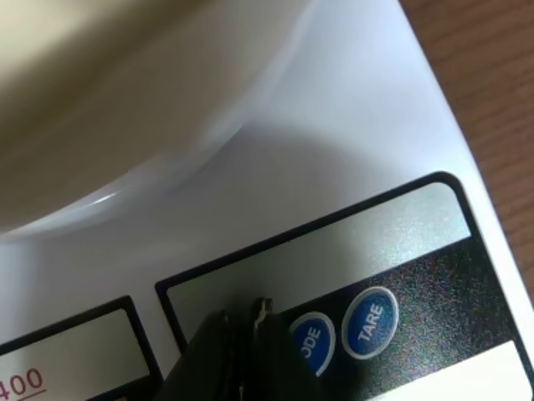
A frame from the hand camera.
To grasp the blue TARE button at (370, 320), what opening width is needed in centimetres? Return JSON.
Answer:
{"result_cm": 1.1}
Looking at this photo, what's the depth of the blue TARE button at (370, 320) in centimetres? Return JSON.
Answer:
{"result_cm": 9.5}
